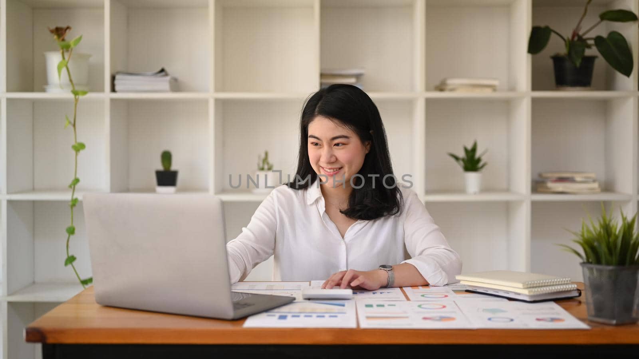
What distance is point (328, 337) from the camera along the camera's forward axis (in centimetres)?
107

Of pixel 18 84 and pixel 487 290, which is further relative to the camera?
pixel 18 84

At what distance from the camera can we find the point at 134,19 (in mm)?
3082

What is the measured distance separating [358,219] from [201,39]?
1.64 metres

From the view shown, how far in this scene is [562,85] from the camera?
2.81m

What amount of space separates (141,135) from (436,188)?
1.67m

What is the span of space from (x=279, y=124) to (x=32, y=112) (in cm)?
136

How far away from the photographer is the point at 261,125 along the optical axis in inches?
122

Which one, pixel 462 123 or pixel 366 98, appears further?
pixel 462 123

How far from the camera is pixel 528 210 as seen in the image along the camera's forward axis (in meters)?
2.75

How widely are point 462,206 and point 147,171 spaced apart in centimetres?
177

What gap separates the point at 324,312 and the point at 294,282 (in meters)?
0.39

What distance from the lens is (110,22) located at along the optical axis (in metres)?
2.77

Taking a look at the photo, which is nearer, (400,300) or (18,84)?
(400,300)

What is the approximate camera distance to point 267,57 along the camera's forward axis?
10.2 feet

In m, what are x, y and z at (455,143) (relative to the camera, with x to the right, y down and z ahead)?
(0.75, -0.20, 3.11)

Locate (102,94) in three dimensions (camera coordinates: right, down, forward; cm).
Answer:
(-107, -42, 276)

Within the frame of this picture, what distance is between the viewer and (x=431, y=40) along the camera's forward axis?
10.1ft

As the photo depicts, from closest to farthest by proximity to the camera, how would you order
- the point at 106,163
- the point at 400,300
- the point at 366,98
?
the point at 400,300 < the point at 366,98 < the point at 106,163

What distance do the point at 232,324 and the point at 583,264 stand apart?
728mm

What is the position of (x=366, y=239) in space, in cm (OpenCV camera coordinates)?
(17, 21, 200)

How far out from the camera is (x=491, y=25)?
10.1 feet

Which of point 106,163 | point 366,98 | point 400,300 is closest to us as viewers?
point 400,300
